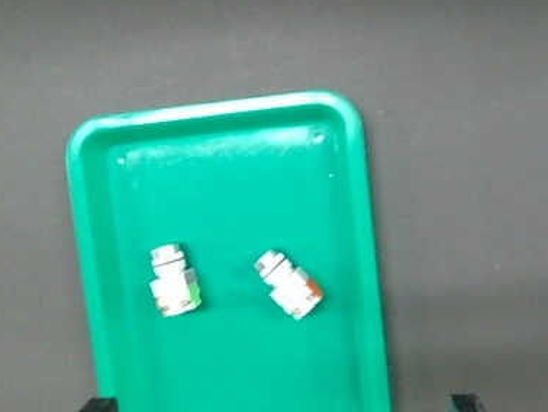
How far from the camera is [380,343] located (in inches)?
19.23

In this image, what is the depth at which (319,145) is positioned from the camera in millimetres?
511

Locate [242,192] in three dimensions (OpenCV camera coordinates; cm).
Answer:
(-2.8, -1.3, 52.4)

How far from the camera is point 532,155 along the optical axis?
1.595ft

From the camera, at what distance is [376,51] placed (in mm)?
501

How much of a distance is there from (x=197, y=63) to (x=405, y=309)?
296 millimetres

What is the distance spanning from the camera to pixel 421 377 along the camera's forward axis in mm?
512

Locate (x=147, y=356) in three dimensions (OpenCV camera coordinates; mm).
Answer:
(-121, 144, 546)

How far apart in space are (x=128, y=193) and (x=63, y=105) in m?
0.10

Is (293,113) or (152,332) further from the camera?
(152,332)

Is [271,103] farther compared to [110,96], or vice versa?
[110,96]

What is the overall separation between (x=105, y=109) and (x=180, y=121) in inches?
3.27

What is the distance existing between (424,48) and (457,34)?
3.2 centimetres

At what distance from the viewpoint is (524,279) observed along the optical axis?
0.49 meters

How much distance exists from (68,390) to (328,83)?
0.39 m

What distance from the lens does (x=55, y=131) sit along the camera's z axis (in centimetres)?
54.8

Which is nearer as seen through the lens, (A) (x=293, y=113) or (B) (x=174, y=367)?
(A) (x=293, y=113)

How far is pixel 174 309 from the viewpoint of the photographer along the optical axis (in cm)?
50.1

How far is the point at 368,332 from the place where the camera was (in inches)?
19.26

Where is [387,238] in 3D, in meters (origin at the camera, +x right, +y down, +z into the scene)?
(0.105, 0.030, 0.509)

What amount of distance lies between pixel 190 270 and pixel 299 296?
0.346 ft
